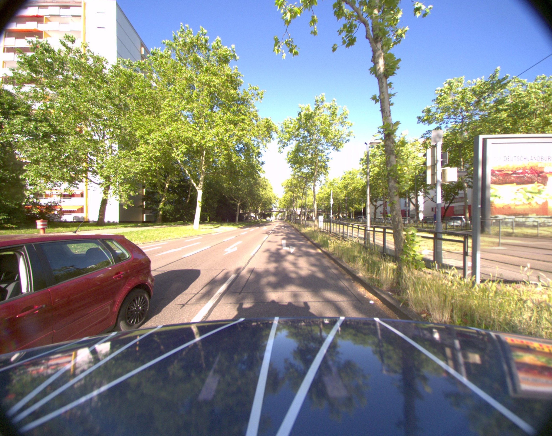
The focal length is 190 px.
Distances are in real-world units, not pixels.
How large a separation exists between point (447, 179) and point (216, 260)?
27.1ft

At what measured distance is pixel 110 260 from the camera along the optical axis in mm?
2630

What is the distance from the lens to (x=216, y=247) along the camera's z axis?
12.0 metres

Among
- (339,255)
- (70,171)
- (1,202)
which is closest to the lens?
(339,255)

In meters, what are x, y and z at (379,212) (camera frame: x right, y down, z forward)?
(39.45, -3.10, 74.56)

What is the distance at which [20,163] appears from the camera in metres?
14.4

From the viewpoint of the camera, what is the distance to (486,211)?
3.19 meters

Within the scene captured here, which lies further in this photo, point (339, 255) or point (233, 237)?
point (233, 237)

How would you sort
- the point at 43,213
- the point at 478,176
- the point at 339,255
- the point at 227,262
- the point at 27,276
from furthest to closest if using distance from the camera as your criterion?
the point at 43,213, the point at 227,262, the point at 339,255, the point at 478,176, the point at 27,276

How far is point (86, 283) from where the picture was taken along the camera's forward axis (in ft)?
8.00

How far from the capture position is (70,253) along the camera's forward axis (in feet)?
7.45

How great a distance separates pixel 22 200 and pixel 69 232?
131 inches

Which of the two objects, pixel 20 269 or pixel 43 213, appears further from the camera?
pixel 43 213

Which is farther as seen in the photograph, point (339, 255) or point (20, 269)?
point (339, 255)

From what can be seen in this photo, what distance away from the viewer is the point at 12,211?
13922mm

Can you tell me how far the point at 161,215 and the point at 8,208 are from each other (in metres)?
18.1

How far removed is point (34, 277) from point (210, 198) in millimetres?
46155

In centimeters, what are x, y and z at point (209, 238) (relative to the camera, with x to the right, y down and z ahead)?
(-614, 163, 1761)

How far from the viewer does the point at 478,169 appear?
3.16 m

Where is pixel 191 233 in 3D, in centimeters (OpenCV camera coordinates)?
(-878, 132, 1986)

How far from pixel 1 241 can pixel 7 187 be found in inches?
205

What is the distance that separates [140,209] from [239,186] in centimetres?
2272

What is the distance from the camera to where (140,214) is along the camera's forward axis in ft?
134
